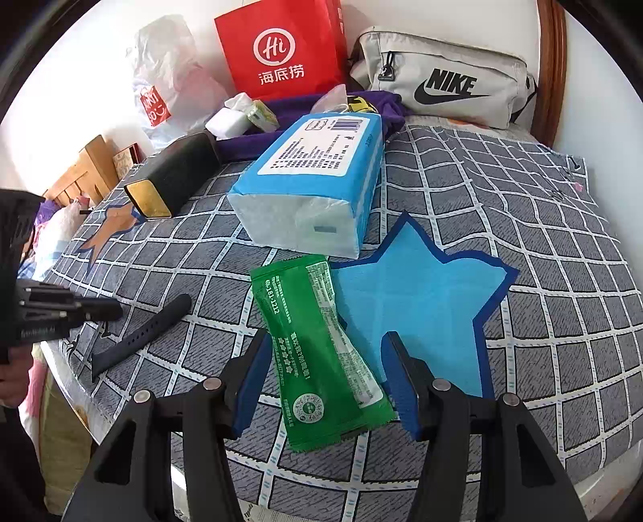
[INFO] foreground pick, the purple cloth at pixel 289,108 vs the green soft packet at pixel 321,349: green soft packet
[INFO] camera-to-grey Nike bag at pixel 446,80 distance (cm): 29
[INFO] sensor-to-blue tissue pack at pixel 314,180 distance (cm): 14
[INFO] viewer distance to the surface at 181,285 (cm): 18
